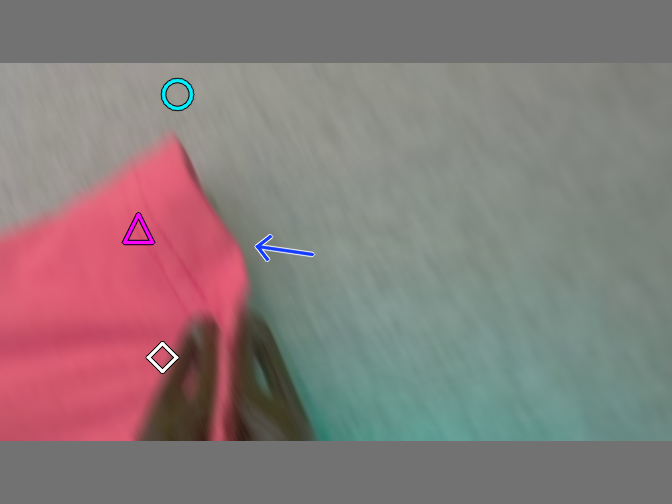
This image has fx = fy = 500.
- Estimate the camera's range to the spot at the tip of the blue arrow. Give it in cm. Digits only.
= 11.8
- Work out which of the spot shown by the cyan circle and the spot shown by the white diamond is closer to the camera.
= spot shown by the white diamond
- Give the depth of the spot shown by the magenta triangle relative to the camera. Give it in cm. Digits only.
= 10.8
